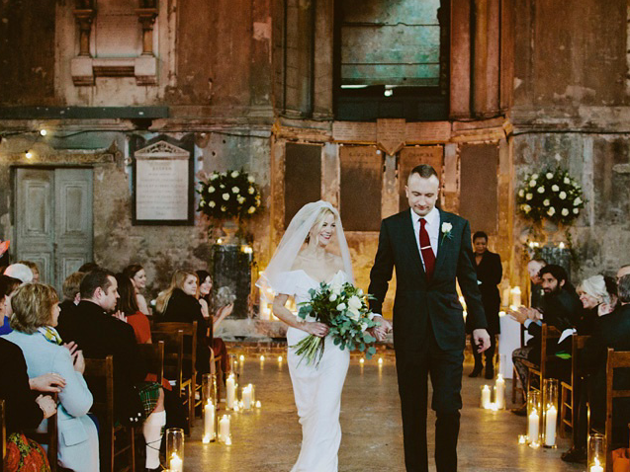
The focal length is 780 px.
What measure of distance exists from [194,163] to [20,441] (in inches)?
358

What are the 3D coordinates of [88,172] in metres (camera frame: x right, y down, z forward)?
(-3.71, -1.04, 12.96)

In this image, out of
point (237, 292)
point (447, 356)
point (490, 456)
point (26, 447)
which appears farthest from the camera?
point (237, 292)

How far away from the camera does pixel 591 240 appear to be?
1213cm

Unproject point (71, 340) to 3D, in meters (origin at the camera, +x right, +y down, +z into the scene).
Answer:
(-1.55, 0.67, 5.03)

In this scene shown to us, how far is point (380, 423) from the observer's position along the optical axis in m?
7.09

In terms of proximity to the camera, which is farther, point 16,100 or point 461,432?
point 16,100

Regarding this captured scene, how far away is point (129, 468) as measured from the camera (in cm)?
528

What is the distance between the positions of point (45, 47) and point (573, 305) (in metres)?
9.54

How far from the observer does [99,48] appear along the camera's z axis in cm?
1279

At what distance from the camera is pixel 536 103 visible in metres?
12.2

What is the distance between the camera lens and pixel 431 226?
187 inches

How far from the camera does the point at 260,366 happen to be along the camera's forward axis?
1038cm

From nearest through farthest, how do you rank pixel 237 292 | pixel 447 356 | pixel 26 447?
pixel 26 447 < pixel 447 356 < pixel 237 292

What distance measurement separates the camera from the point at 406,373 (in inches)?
184

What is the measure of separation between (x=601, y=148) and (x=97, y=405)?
974cm

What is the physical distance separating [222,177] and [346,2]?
4.61 m

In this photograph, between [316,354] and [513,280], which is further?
[513,280]

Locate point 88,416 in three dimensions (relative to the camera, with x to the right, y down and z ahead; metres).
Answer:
(-1.31, 1.04, 4.52)

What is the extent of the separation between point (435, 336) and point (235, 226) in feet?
26.5

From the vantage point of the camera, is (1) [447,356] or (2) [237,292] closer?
(1) [447,356]

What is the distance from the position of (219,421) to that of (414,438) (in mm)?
2647

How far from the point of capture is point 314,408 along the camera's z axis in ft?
15.8
